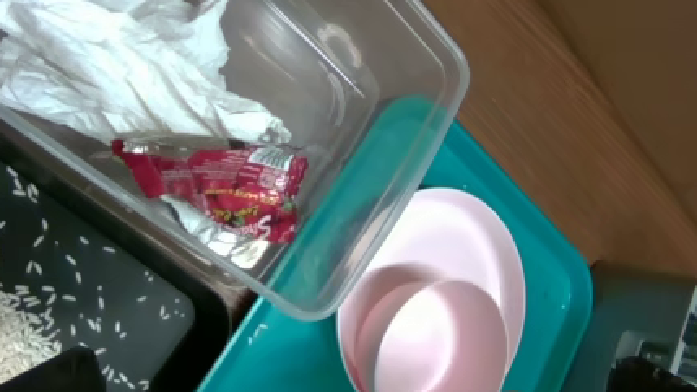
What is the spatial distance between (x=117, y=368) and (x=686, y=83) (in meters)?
0.533

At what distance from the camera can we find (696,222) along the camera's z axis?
0.641 meters

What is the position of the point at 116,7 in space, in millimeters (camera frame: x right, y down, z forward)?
(-129, -105, 292)

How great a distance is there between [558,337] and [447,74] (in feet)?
1.036

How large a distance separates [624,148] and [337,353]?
1.331ft

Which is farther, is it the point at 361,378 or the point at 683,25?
the point at 683,25

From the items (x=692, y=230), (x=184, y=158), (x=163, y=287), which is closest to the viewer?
(x=184, y=158)

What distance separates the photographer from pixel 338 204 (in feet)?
1.205

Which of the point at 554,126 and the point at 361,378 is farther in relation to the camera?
the point at 554,126

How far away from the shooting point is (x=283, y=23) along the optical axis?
0.367m

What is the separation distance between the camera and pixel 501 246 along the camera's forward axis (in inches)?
17.53

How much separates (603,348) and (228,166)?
0.392 meters

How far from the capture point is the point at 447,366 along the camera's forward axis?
0.430 meters

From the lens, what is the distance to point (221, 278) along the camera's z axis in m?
0.341

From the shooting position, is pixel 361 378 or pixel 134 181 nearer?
pixel 134 181

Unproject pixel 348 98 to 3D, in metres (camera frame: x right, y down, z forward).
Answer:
(0.000, -0.072, 0.392)

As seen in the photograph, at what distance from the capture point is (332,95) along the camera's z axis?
0.386 meters

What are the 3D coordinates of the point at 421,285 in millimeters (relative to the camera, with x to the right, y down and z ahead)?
(55, 67, 394)

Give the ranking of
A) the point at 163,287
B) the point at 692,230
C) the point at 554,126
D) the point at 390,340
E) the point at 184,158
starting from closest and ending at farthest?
the point at 184,158
the point at 163,287
the point at 390,340
the point at 554,126
the point at 692,230

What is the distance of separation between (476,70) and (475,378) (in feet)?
0.862

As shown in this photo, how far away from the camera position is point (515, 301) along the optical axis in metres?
0.454

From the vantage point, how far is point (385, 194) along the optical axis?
11.85 inches

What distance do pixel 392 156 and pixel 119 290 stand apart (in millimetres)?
184
